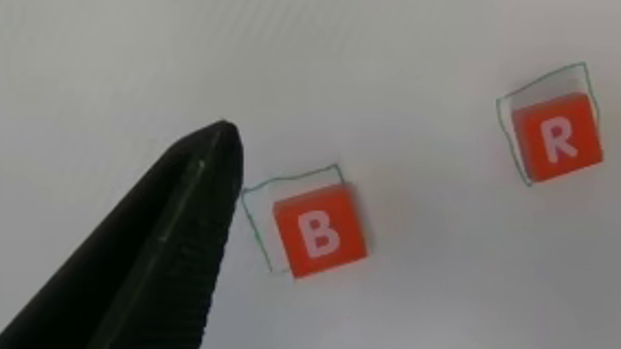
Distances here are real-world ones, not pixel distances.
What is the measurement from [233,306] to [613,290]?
0.537 feet

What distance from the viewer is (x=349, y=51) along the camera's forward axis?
280 mm

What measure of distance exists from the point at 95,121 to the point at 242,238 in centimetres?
6.9

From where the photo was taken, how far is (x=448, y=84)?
0.28 m

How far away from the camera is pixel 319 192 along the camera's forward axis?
10.98 inches

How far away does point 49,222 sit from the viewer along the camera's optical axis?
0.29 meters

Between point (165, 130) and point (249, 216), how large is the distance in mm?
45

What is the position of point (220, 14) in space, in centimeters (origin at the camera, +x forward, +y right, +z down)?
(27.8, -3.2, -6.0)

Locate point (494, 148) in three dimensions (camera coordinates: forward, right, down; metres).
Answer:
(0.287, 0.077, -0.011)

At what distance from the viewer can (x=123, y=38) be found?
10.96 inches

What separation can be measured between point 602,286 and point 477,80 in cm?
10.9

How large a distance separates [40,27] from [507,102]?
0.585 feet

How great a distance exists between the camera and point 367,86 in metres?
0.28

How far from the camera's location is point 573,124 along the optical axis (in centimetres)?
27.1

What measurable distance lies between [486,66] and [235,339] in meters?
0.15

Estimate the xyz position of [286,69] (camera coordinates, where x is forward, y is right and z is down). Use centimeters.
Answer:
(28.1, -0.8, -4.1)

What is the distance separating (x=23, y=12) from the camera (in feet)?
0.91

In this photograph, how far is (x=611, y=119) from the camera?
0.940ft
